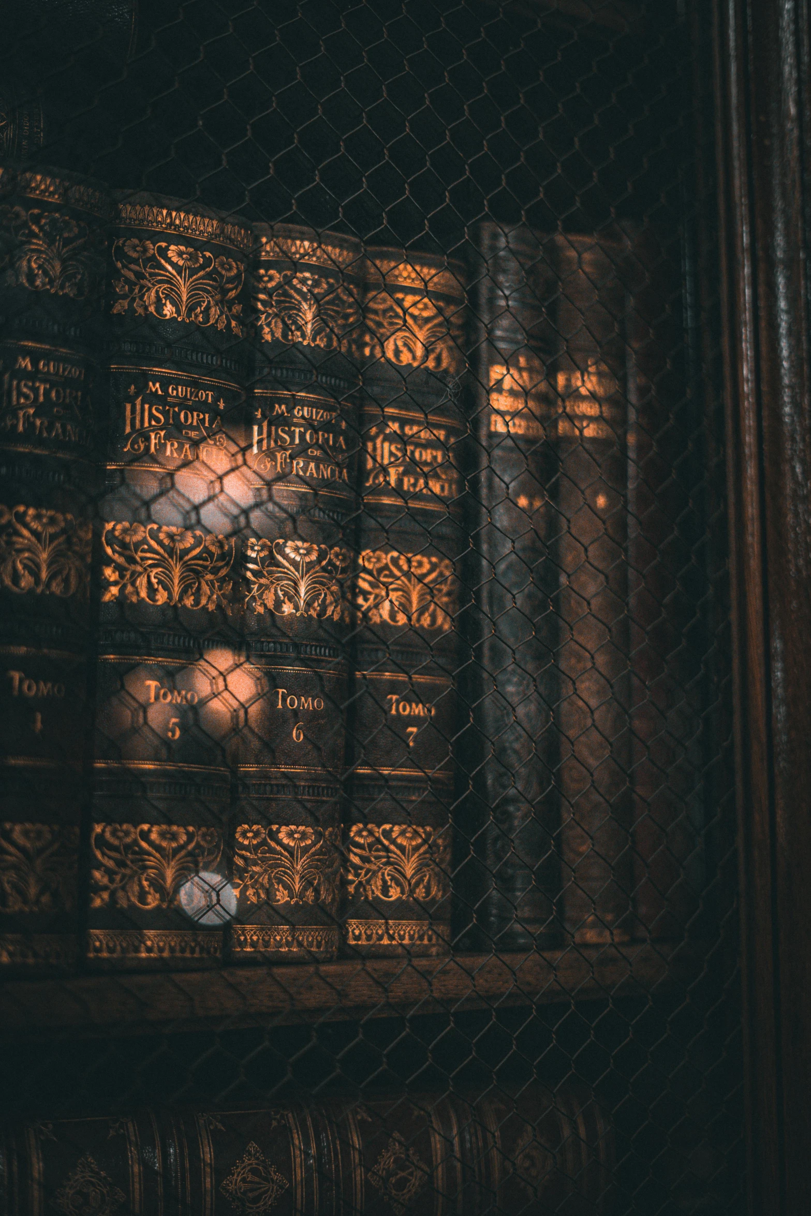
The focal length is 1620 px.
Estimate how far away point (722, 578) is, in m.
0.645
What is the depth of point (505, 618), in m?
0.608
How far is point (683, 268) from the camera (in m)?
0.668
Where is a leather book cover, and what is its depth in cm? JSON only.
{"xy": [167, 584], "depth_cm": 53.5}
